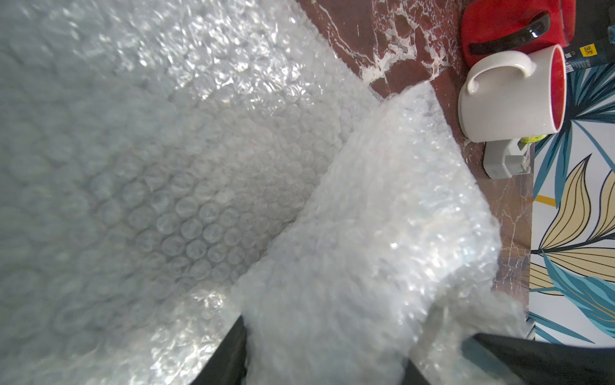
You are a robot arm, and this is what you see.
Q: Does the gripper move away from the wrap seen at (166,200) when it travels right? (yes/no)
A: Yes.
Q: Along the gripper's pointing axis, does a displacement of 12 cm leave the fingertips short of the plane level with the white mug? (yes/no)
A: Yes.
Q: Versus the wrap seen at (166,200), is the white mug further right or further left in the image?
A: right
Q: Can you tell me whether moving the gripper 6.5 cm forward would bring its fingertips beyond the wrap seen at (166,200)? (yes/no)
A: Yes.
